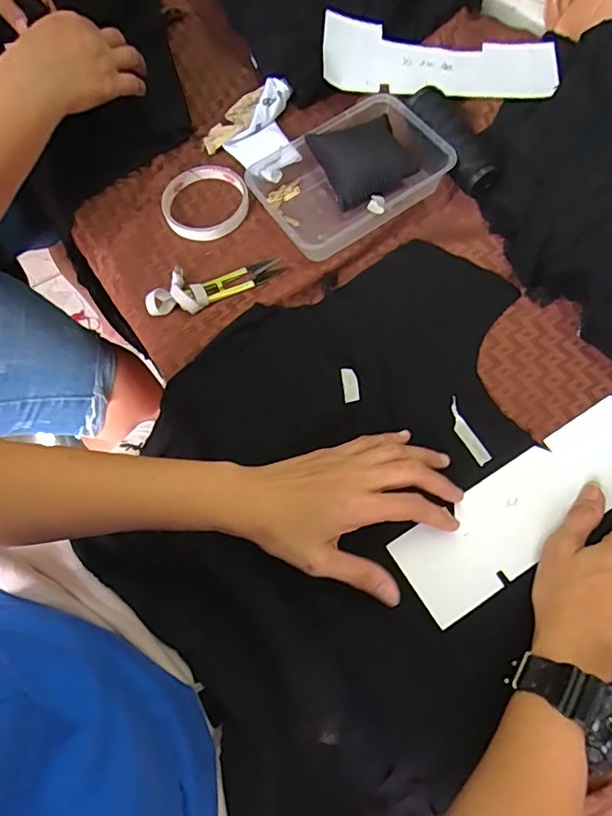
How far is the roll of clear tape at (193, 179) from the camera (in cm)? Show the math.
Edges: (160, 203), (249, 203)
Physical size: about 8.8 cm
Size in the image = 249 - 160 = 89 px
Focal length: about 520 px
Depth = focal length * physical size / size in the image = 520 * 8.8 / 89 = 51.4 cm
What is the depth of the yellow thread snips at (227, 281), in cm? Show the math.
Edges: (189, 295), (281, 267)
Physical size: about 8.8 cm
Size in the image = sqrt((281 - 189)^2 + (295 - 267)^2) = 96 px
Depth = focal length * physical size / size in the image = 520 * 8.8 / 96 = 47.7 cm
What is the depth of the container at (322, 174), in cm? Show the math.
Edges: (275, 221), (430, 127)
Physical size: about 17.5 cm
Size in the image = sqrt((430 - 275)^2 + (221 - 127)^2) = 181 px
Depth = focal length * physical size / size in the image = 520 * 17.5 / 181 = 50.3 cm
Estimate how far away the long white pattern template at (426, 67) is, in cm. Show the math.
Edges: (322, 47), (559, 84)
Physical size: about 24.7 cm
Size in the image = sqrt((559 - 322)^2 + (84 - 47)^2) = 240 px
Depth = focal length * physical size / size in the image = 520 * 24.7 / 240 = 53.5 cm
